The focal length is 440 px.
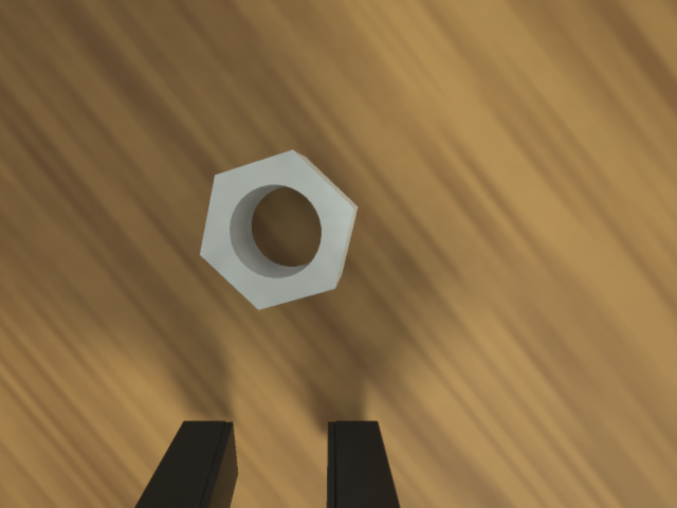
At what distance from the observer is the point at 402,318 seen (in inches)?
3.62

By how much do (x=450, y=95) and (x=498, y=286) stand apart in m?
0.04

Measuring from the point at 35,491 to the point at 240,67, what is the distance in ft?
0.36

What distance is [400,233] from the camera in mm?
90

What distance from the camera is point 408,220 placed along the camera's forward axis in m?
0.09

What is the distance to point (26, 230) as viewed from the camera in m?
0.10

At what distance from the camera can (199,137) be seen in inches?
3.59

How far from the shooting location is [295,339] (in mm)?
95

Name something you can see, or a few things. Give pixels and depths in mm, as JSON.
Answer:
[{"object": "nut", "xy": [240, 246], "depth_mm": 83}]

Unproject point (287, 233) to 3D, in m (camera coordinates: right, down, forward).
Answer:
(-0.011, -0.004, 0.092)

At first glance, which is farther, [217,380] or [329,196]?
[217,380]

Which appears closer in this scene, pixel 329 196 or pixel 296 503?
pixel 329 196

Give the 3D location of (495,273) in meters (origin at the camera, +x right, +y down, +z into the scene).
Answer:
(0.032, 0.004, 0.089)

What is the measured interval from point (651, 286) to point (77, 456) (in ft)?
0.43

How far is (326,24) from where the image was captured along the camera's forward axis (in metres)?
0.09

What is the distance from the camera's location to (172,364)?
0.322 feet

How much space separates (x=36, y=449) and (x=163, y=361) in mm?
40
